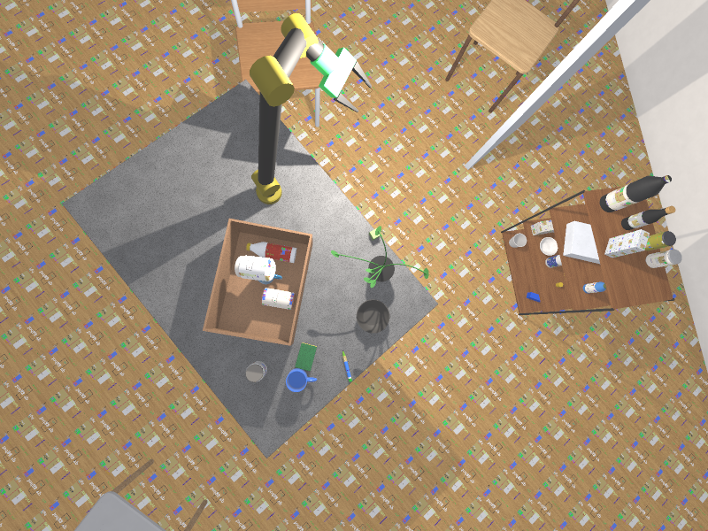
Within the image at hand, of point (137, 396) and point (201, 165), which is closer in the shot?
point (201, 165)

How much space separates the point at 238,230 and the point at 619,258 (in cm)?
169.5

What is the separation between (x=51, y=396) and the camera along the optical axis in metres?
2.172

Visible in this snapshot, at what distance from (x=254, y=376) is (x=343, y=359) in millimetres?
340

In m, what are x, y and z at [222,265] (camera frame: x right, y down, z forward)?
(-0.467, -0.002, 1.363)

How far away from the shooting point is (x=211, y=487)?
2181 millimetres

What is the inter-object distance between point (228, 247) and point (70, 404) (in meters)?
1.627

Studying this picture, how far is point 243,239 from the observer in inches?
59.97

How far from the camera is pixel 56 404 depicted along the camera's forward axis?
2.167 metres

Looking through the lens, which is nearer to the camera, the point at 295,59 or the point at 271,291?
the point at 295,59

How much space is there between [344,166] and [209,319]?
5.100ft

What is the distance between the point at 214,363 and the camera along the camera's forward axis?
1444 millimetres

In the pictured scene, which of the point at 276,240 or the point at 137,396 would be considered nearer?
the point at 276,240

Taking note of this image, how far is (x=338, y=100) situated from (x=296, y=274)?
661mm

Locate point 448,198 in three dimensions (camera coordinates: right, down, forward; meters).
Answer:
(0.637, -0.452, 2.593)

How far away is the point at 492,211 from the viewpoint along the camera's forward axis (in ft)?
8.562

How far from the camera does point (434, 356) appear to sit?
242.0 centimetres

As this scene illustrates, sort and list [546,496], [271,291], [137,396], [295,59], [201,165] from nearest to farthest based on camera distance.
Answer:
1. [295,59]
2. [271,291]
3. [201,165]
4. [137,396]
5. [546,496]

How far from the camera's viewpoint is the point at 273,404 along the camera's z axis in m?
1.443

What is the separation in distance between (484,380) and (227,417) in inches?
62.38

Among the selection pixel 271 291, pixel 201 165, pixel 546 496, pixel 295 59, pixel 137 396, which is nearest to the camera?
pixel 295 59

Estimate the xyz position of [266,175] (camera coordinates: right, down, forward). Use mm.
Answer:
(-304, -313, 1336)

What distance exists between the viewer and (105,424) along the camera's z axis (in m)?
2.177
